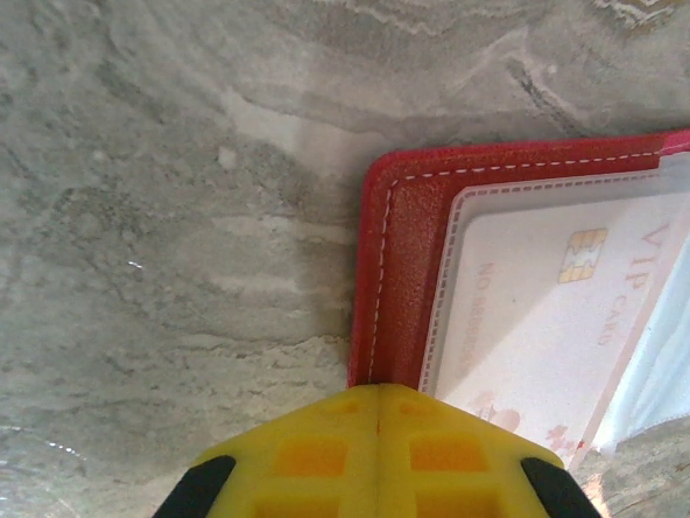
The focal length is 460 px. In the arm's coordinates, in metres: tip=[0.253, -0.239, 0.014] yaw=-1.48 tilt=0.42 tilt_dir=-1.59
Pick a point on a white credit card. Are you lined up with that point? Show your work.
White credit card: pixel (557, 289)
Going straight down, the gripper lands at: (370, 399)
Gap right in the image: about 0.037 m
Gap up in the image: about 0.023 m
Image right, in the arm's axes = (cos(yaw), sin(yaw)) = (cos(-1.48), sin(-1.48)) = (0.091, -0.996)
Image up, in the arm's axes = (-sin(yaw), cos(yaw)) = (0.996, 0.091)
Move = gap right * image right + gap up * image up = 0.037 * (0.091, -0.996) + 0.023 * (0.996, 0.091) = (0.026, -0.035) m
Goal = tip + move = (0.253, -0.239) + (0.026, -0.035) = (0.279, -0.274) m
Length of the move = sqrt(0.026^2 + (-0.035)^2) = 0.044 m
Lined up (within 0.02 m)? 0.044 >= 0.02, so no
